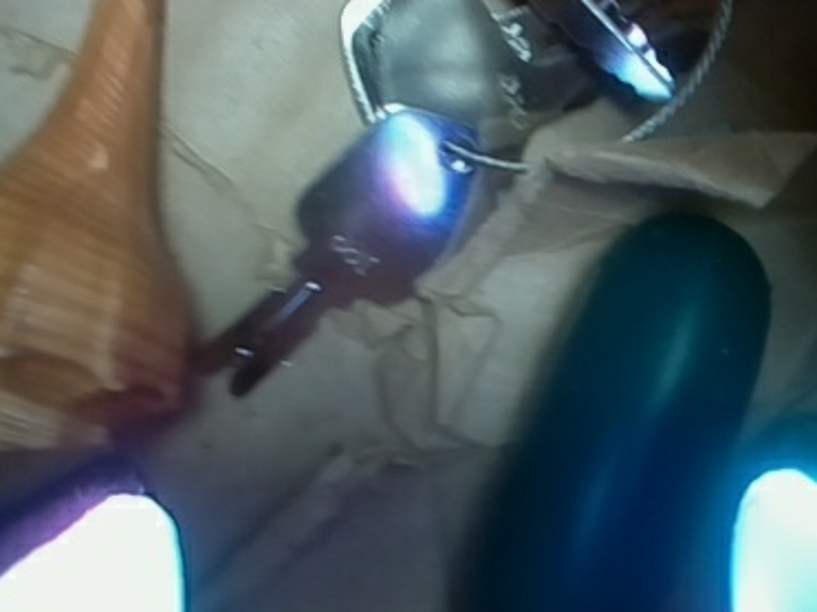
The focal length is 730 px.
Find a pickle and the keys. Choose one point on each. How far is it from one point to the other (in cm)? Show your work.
Pickle: pixel (619, 459), depth ≈ 9.1 cm
Keys: pixel (492, 51), depth ≈ 10.2 cm
Difference in the image plane ≈ 5.6 cm
Depth difference = 10.2 - 9.1 = 1.1 cm
Straight-line distance = √(difference in the image plane² + depth difference²) = √(5.6² + 1.1²) = 5.7 cm
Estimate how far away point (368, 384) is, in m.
0.11
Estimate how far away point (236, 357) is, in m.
0.10
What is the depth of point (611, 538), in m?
0.09
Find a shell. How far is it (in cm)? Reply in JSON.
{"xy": [51, 274], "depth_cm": 8.1}
